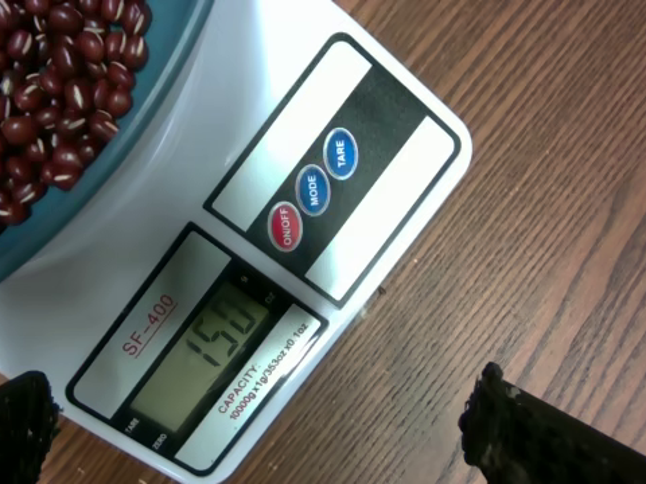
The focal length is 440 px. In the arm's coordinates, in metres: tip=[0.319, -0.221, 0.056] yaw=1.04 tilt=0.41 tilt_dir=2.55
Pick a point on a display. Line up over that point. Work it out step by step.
Display: pixel (230, 317)
Going straight down, the gripper lands at: (263, 340)
Gap right in the image ≈ -0.010 m
Gap up in the image ≈ 0.008 m
Image right, in the arm's axes = (cos(yaw), sin(yaw)) = (cos(1.04), sin(1.04)) = (0.506, 0.862)
Image up, in the arm's axes = (-sin(yaw), cos(yaw)) = (-0.862, 0.506)
Move = gap right * image right + gap up * image up = -0.010 * (0.506, 0.862) + 0.008 * (-0.862, 0.506) = (-0.012, -0.005) m
New position = tip + move = (0.319, -0.221) + (-0.012, -0.005) = (0.307, -0.226) m
Distance to move = sqrt((-0.012)^2 + (-0.005)^2) = 0.013 m
Lined up already (within 0.02 m)? 0.013 < 0.02, so yes
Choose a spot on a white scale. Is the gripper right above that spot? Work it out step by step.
White scale: pixel (176, 311)
Going straight down, the gripper lands at: (263, 340)
Gap right in the image ≈ -0.027 m
Gap up in the image ≈ 0.010 m
Image right, in the arm's axes = (cos(yaw), sin(yaw)) = (cos(1.04), sin(1.04)) = (0.506, 0.862)
Image up, in the arm's axes = (-sin(yaw), cos(yaw)) = (-0.862, 0.506)
Move = gap right * image right + gap up * image up = -0.027 * (0.506, 0.862) + 0.010 * (-0.862, 0.506) = (-0.022, -0.018) m
New position = tip + move = (0.319, -0.221) + (-0.022, -0.018) = (0.297, -0.239) m
Distance to move = sqrt((-0.022)^2 + (-0.018)^2) = 0.028 m
Lined up (within 0.02 m)? 0.028 >= 0.02, so no
